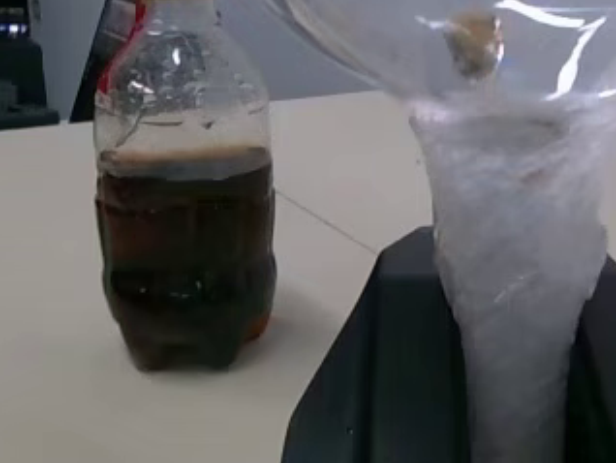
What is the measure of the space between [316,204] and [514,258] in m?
0.412

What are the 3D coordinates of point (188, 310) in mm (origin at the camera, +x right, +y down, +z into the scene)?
(-44, 30, 300)

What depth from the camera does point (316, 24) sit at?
8.0 cm

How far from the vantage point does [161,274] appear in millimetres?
297

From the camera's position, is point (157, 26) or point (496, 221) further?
point (157, 26)

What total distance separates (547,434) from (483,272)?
16 millimetres

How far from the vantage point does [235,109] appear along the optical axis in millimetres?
289

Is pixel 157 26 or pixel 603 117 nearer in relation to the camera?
pixel 603 117

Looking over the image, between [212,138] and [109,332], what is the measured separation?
0.105 meters

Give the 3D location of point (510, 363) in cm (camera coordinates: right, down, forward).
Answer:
(1.8, 1.1, 6.6)

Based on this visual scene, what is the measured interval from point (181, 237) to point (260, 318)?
0.167 ft

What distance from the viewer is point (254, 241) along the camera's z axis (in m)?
0.308

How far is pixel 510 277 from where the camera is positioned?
0.065m

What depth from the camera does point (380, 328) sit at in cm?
6.8

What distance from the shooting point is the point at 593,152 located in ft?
0.212

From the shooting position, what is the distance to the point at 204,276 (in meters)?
0.298

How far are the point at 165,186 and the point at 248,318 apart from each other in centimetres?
6.4

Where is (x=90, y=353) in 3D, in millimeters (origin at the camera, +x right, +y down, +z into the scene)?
(-86, 48, 322)

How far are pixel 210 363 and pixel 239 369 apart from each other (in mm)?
12

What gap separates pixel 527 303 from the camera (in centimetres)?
6.5
